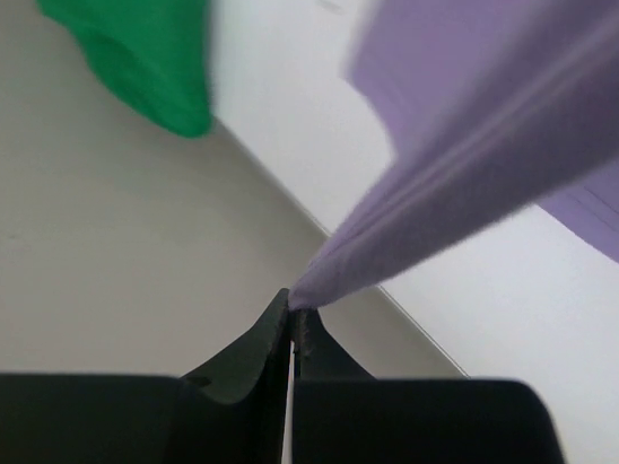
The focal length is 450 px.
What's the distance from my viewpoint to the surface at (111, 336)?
0.330 m

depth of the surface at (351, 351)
0.368 m

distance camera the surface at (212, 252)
0.372 m

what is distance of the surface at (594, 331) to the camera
0.209 m

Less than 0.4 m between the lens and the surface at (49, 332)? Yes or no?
yes

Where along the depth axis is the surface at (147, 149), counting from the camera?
0.388 m

